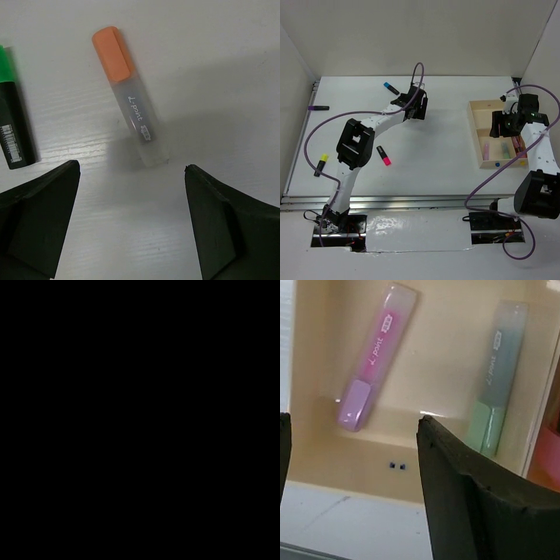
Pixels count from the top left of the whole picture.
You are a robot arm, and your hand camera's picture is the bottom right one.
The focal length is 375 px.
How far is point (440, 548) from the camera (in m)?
0.102
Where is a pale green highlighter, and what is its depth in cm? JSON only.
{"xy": [494, 377], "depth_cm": 26.3}
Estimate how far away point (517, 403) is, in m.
0.246
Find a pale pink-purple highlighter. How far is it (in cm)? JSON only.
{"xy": [373, 356], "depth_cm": 28.5}
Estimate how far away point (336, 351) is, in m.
0.290
